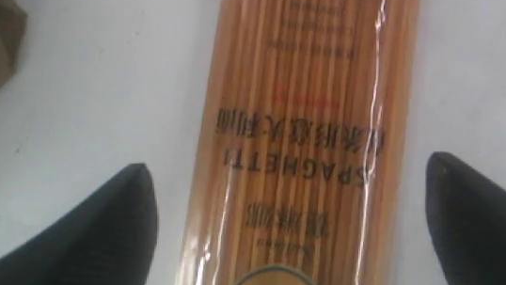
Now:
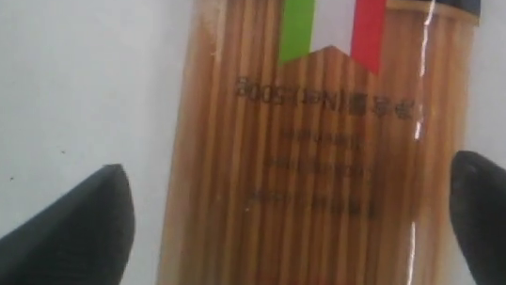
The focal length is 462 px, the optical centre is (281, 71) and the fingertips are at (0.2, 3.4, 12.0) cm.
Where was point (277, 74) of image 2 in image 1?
out of view
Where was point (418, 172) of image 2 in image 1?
[382, 30]
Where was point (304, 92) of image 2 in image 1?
out of view
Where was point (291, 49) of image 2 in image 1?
out of view
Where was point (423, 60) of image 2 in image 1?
out of view
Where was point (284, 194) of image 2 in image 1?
[292, 43]
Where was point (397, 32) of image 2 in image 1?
out of view
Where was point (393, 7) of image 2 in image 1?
out of view
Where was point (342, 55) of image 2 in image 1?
out of view
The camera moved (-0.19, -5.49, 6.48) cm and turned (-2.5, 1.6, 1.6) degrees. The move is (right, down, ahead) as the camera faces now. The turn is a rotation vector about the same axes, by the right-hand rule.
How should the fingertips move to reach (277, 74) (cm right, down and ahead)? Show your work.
Match in image 1: out of view, so can't triangulate
Estimated depth ≈ 13.4 cm
Right of the camera = (x - centre x) × depth / focal length = (277 - 281) × 13.4 / 462 = -0.1 cm
Down from the camera = (y - centre y) × depth / focal length = (74 - 71) × 13.4 / 462 = 0.1 cm
From the fingertips = (right, down, depth) - fingertips = (-0.1, 0.1, 13.4) - (0.2, 3.4, 12.0) = (-0.3, -3.3, 1.4) cm
Between the fingers? no
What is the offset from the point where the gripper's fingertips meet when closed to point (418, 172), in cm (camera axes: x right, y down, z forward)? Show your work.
Match in image 1: (382, 30)
Lens distortion: small
Without the rotation = (382, 30) rotated by (2.5, -1.6, -1.6) degrees = (368, 7)
Parallax in y = 7 - 172 = -165 px
Pixels from centre = 7 - 71 = -64 px
Depth = (focal length × move down - pixels from centre × move ahead) / parallax = (462 × (-5.49) - (-64) × 6.48) / (-165) = (-2536.38 - (-414.72)) / (-165) = -2121.66 / (-165) = 12.9 cm
Right of the camera = (x - centre x) × depth / focal length = (418 - 281) × 12.9 / 462 = 3.8 cm
Down from the camera = (y - centre y) × depth / focal length = (172 - 71) × 12.9 / 462 = 2.8 cm
From the fingertips = (right, down, depth) - fingertips = (3.8, 2.8, 12.9) - (0.2, 3.4, 12.0) = (3.6, -0.6, 0.9) cm
Between the fingers? maybe
